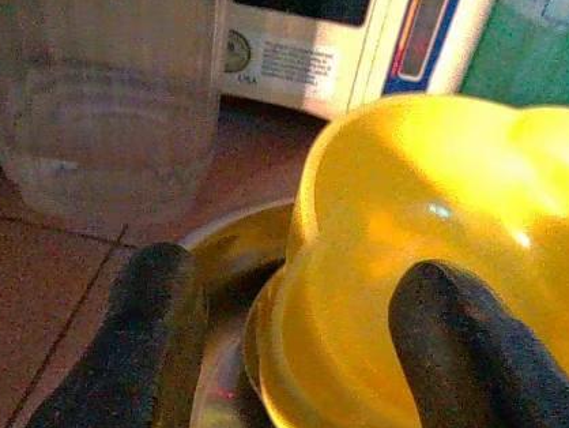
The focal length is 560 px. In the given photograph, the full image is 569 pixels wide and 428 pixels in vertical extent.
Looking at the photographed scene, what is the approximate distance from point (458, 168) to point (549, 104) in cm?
7.4

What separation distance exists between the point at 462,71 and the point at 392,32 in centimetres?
3.6

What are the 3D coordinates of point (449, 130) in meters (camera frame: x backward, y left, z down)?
(-0.188, -0.055, -0.028)

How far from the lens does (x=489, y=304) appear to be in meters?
0.08

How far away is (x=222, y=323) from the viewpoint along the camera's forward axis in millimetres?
175

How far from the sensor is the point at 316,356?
0.418ft

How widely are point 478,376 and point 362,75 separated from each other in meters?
0.19

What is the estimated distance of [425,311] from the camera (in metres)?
0.09

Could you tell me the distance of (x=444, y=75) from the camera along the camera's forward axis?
24.2 centimetres

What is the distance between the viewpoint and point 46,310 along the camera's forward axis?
0.582 ft

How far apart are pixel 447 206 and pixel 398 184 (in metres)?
0.02

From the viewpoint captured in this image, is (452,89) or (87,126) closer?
(87,126)

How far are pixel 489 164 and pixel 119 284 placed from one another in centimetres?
14.0

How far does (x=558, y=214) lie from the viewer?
7.02 inches

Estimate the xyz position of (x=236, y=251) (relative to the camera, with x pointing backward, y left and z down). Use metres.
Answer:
(-0.184, 0.016, 0.013)

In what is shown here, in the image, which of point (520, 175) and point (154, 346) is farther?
point (520, 175)

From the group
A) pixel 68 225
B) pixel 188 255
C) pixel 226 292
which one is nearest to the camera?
pixel 188 255

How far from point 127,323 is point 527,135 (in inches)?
5.94

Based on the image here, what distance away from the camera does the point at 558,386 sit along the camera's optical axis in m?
0.07

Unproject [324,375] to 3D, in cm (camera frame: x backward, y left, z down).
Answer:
(-12.5, -0.9, 3.8)

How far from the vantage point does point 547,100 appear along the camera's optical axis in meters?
0.24

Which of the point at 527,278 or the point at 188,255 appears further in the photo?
the point at 527,278

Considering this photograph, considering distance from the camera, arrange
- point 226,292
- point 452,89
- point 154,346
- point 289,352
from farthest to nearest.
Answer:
point 452,89 > point 226,292 > point 289,352 > point 154,346
